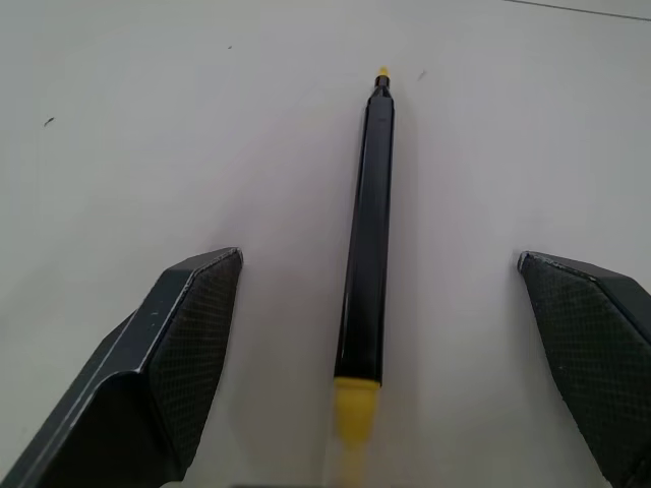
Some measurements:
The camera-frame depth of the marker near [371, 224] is 10 centimeters.
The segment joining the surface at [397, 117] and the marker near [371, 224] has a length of 4 centimeters.
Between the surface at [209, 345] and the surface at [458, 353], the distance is 6 centimeters.
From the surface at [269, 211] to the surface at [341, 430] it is 6 centimeters.
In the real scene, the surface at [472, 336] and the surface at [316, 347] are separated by 4 centimeters, point to point.
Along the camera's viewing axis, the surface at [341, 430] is 8 centimeters out.
